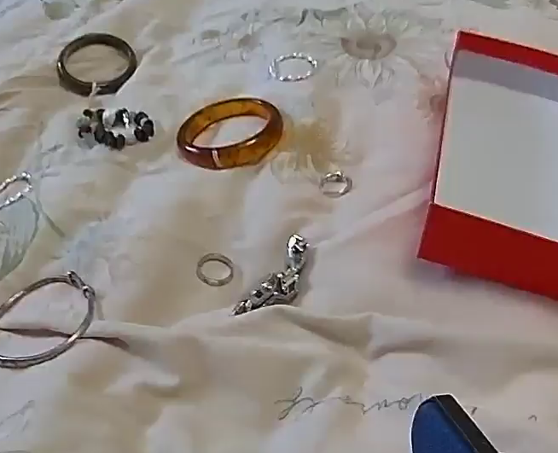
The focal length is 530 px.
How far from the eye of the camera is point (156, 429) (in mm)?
207

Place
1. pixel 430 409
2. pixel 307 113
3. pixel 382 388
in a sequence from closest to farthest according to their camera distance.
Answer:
pixel 430 409 < pixel 382 388 < pixel 307 113

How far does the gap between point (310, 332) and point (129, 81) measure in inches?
11.84

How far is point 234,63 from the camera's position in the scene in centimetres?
44.5

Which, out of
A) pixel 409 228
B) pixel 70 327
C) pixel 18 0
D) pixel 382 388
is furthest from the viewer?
pixel 18 0

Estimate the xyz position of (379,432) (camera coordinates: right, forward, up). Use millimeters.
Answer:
(43, 203, -83)

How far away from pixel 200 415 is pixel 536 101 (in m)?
0.332

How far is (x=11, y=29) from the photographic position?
1.826 ft

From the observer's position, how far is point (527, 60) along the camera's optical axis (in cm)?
35.9

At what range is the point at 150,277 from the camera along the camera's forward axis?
275mm

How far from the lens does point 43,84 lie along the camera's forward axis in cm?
42.9

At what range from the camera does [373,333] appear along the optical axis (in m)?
0.239

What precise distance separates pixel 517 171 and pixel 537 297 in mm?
100

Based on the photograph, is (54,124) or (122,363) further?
(54,124)

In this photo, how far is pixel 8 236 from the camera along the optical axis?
0.304 meters

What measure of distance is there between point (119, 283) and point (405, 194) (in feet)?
0.570

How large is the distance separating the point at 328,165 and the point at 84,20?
0.404 m

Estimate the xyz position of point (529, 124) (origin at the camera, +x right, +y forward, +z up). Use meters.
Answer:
(0.185, 0.350, 0.073)

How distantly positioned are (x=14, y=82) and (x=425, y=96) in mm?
348

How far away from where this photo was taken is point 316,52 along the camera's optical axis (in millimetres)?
437

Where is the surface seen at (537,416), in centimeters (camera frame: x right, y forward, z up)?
(11.4, 19.7, -7.8)

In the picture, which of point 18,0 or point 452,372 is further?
point 18,0

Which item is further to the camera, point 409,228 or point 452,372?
point 409,228
